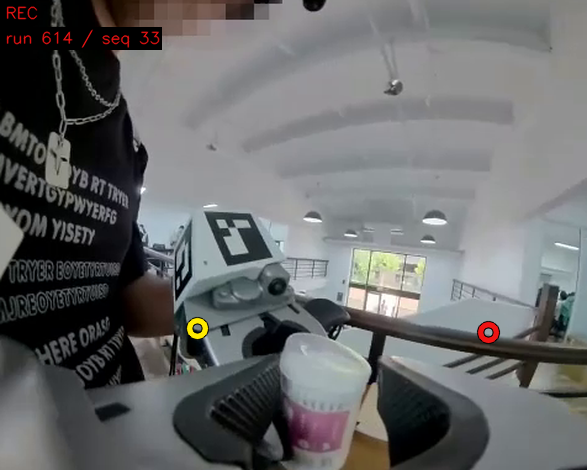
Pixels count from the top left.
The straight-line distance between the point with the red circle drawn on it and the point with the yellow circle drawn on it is 2.52 metres.
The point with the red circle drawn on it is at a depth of 1.13 metres.
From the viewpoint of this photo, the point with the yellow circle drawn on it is 0.12 metres away.
